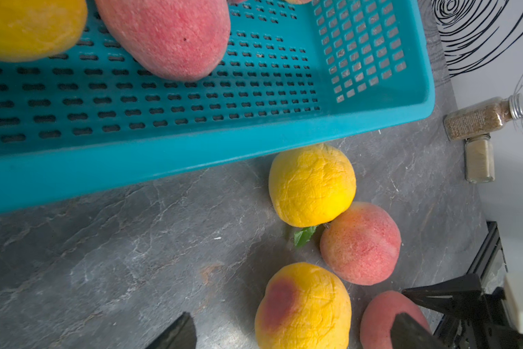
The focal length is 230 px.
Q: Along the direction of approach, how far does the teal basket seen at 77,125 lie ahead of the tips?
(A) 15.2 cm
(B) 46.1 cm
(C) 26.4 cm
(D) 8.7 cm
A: D
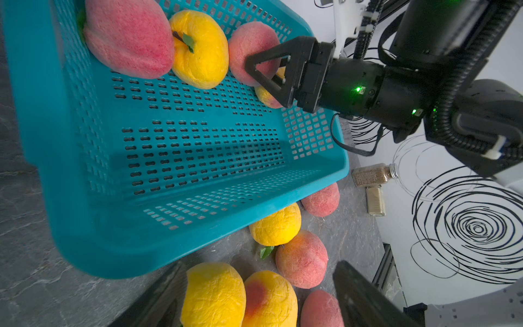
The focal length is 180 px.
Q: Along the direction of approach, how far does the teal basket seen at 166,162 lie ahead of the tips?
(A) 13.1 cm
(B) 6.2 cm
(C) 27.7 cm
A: A
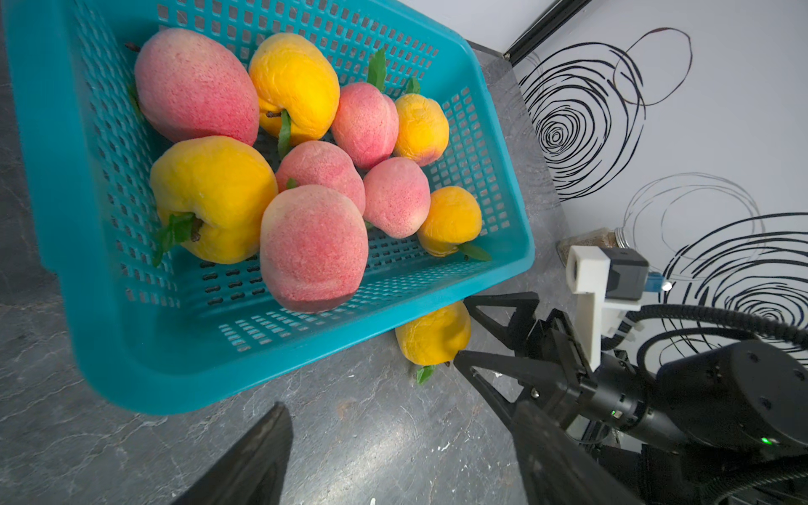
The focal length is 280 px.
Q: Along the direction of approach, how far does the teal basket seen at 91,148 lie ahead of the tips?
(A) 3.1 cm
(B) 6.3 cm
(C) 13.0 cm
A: B
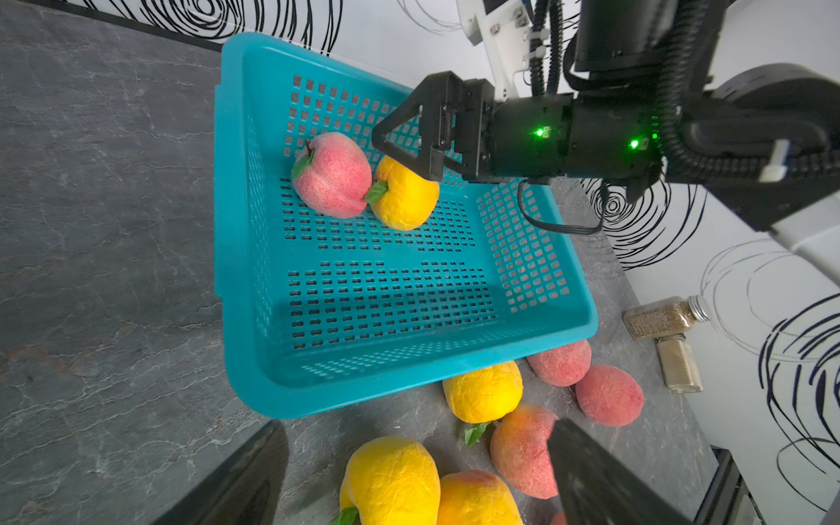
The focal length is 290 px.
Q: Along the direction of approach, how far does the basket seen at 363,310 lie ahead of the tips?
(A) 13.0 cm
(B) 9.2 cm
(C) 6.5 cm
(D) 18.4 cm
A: D
